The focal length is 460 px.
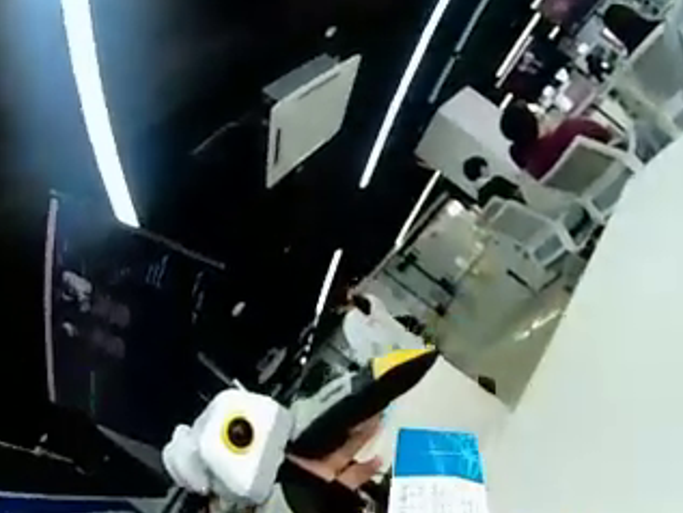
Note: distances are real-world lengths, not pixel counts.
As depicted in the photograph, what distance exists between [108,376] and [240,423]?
75.8cm

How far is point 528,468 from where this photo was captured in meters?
0.458

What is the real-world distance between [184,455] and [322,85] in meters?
3.358

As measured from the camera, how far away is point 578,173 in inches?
82.59

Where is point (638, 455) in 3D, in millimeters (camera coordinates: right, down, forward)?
(240, 161, 290)

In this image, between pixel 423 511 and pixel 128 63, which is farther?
pixel 128 63

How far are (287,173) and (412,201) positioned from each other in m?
2.191

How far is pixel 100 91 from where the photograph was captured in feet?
5.608

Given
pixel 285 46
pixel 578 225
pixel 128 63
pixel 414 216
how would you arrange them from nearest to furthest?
pixel 128 63 < pixel 578 225 < pixel 285 46 < pixel 414 216

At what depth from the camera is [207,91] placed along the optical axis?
2733 millimetres

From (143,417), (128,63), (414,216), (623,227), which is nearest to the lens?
(623,227)

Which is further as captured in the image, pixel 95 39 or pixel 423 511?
pixel 95 39

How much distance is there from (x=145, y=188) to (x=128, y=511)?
3615 mm

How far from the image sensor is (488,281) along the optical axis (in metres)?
4.937

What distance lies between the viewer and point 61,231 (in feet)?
2.337

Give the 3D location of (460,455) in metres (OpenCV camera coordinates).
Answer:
(0.036, 0.062, 0.129)

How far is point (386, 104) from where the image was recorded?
4.695 m

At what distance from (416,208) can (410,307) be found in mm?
1293

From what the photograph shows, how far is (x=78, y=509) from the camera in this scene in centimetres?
316.5

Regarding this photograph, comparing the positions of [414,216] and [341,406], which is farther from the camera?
[414,216]

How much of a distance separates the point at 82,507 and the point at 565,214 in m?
4.620

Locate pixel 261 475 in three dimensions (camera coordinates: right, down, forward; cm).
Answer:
(-6.1, 14.9, 29.1)

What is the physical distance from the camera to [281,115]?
3.187 meters
